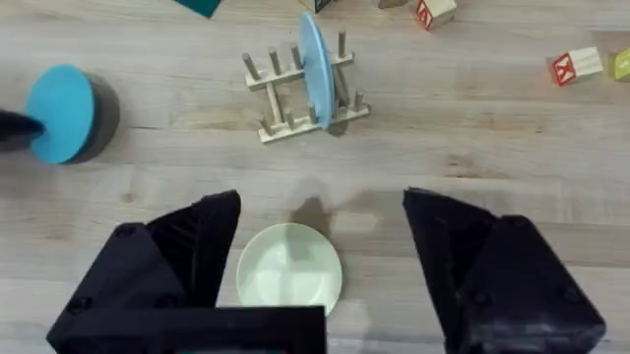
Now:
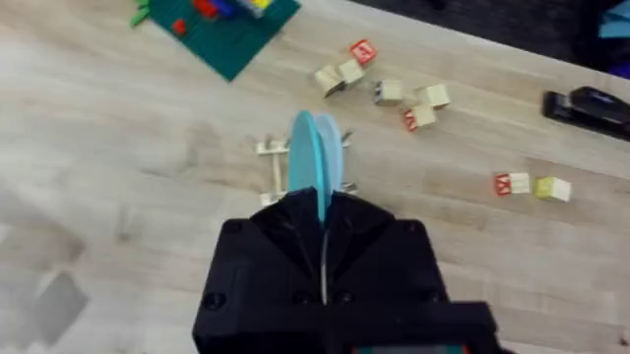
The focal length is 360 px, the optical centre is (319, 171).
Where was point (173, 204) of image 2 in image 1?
[170, 157]
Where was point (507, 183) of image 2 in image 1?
[568, 66]
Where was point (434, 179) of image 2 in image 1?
[468, 81]
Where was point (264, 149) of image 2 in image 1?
[253, 81]
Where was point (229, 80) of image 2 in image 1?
[208, 16]
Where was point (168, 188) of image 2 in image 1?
[162, 141]
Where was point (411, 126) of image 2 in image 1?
[427, 21]
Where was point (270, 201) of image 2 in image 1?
[269, 135]
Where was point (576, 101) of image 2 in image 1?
out of view
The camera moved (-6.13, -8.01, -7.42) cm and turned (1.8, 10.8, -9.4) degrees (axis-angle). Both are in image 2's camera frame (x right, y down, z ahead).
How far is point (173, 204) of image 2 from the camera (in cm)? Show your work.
Match in image 1: (170, 157)
Lens distortion: small
Without the rotation = (170, 157) rotated by (-1.8, -10.8, 9.4) degrees = (87, 135)
Parallax in x = 87 − 173 = -86 px
Pixels from centre = 87 − 319 = -232 px
Depth = (focal length × move right − pixels from centre × move ahead) / parallax = (360 × (-6.13) − (-232) × (-7.42)) / (-86) = (-2206.8 − 1721.44) / (-86) = -3928.24 / (-86) = 45.7 cm
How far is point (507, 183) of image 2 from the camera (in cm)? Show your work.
Match in image 1: (568, 66)
Lens distortion: small
Without the rotation = (568, 66) rotated by (-1.8, -10.8, 9.4) degrees = (488, 120)
Parallax in y = 120 − 183 = -63 px
Pixels from centre = 120 − 171 = -51 px
Depth = (focal length × move down − pixels from centre × move ahead) / parallax = (360 × (-8.01) − (-51) × (-7.42)) / (-63) = (-2883.6 − 378.42) / (-63) = -3262.02 / (-63) = 51.8 cm
